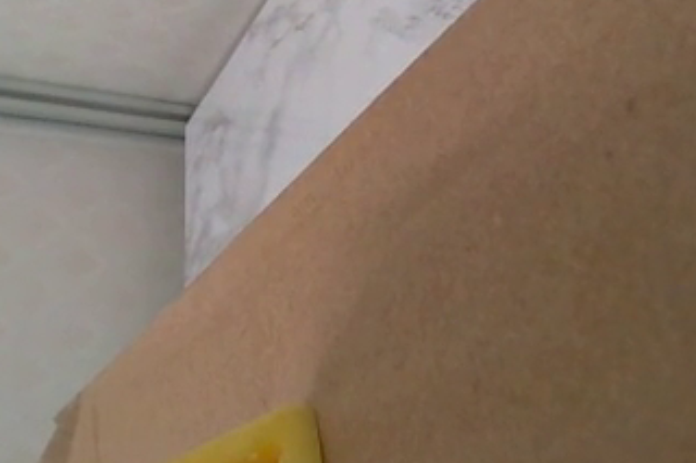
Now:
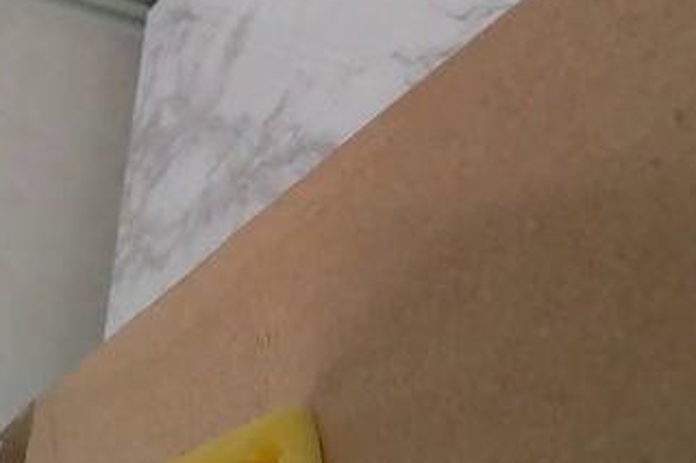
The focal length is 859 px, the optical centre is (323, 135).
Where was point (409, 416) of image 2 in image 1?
moved
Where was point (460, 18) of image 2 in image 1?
hidden
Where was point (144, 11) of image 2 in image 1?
[183, 127]
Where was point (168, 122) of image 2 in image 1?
[218, 230]
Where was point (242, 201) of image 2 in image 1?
hidden
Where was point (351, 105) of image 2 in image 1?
hidden
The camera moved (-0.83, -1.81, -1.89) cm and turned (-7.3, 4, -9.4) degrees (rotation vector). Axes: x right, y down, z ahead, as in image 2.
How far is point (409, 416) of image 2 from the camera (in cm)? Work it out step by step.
Same point in image 1: it moved, so can't triangulate
Depth ~ 7.6 cm
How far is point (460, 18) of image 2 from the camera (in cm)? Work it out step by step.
Same point in image 1: hidden, so can't triangulate
Depth ~ 37.1 cm
